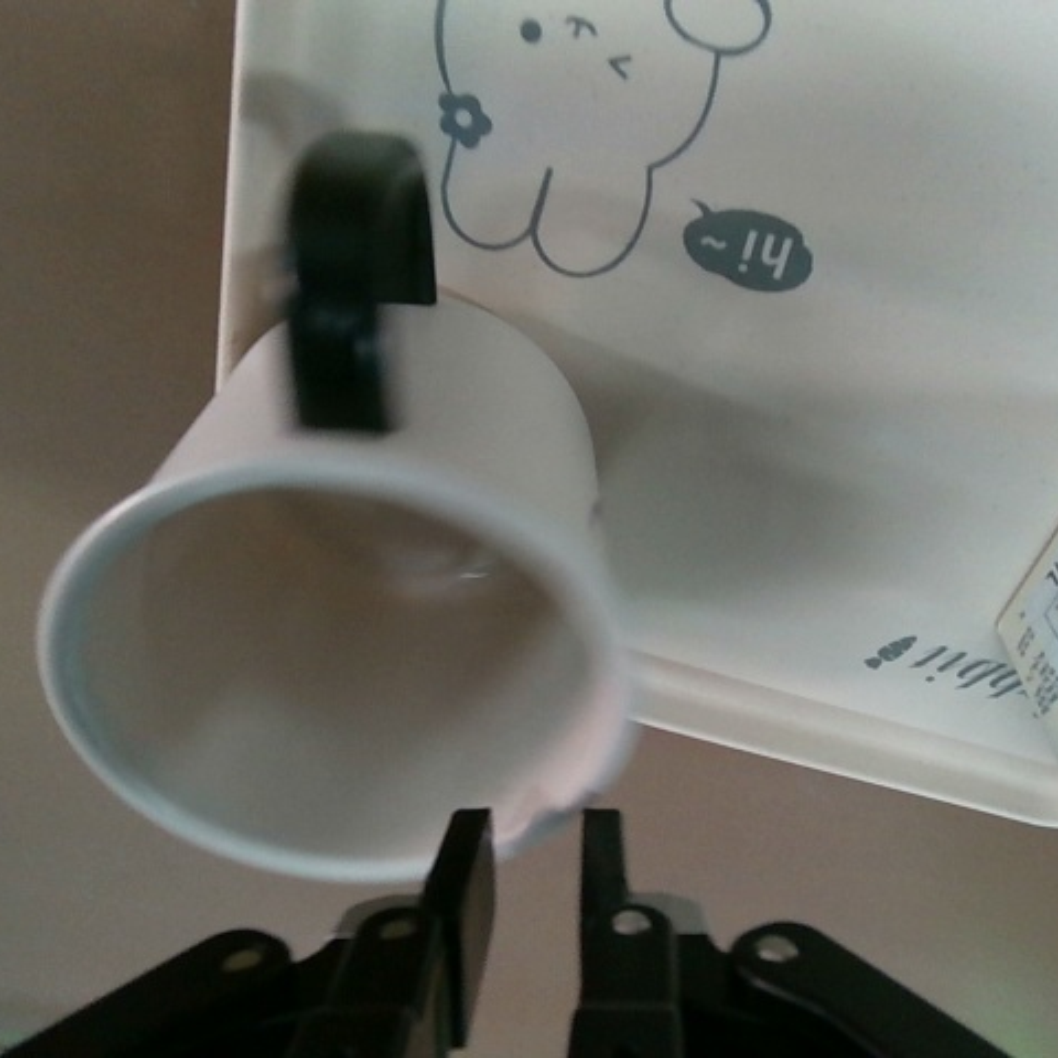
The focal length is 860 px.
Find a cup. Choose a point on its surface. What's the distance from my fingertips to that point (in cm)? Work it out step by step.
Where the fingertips would meet: pixel (537, 861), depth ≈ 16.4 cm
Cup: pixel (327, 640), depth ≈ 19.9 cm
Forward = object depth − fingertip depth = 19.9 − 16.4 = 3.5 cm
Right of the fingertips ≈ -5.1 cm
Down from the fingertips ≈ -3.8 cm
Total distance = √(forward² + right² + down²) = √(3.5² + (-5.1)² + (-3.8)²) = 7.3 cm
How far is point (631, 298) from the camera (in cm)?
18.9
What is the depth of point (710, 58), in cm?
15.8
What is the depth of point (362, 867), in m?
0.158
